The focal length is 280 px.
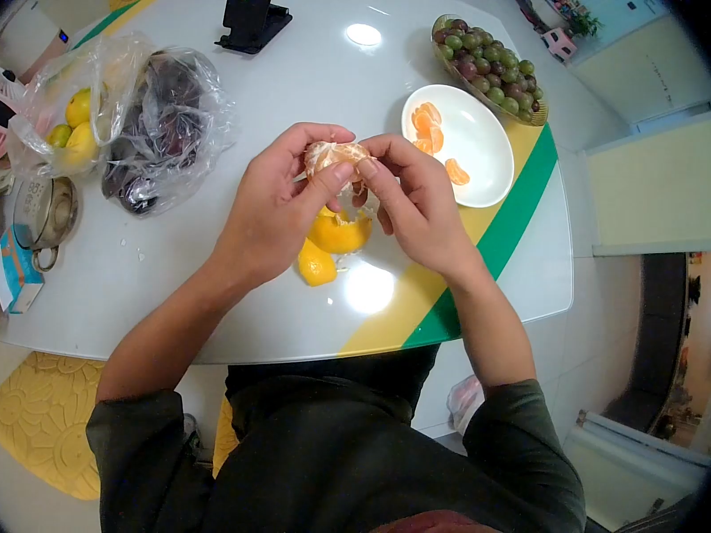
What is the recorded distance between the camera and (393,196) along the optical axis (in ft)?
0.679

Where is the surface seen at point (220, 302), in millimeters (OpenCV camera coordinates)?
(-95, 26, 178)

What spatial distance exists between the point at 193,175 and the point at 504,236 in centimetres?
40.4

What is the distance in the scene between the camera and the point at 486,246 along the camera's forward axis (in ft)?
1.160

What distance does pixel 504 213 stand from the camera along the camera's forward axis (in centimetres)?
36.1

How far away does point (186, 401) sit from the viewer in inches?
34.10

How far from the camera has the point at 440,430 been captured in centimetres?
114.3

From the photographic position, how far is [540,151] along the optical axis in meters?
0.386

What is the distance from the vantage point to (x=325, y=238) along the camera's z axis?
0.267 m

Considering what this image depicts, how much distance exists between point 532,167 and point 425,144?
0.780 feet

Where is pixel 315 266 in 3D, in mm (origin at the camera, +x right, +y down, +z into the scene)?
(-41, 0, 277)

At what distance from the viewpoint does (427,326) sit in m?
0.327

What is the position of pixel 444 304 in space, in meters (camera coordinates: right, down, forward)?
(0.112, 0.048, 0.333)

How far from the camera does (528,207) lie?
14.63 inches

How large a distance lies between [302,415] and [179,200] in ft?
1.048

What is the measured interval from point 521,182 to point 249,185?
40.1cm
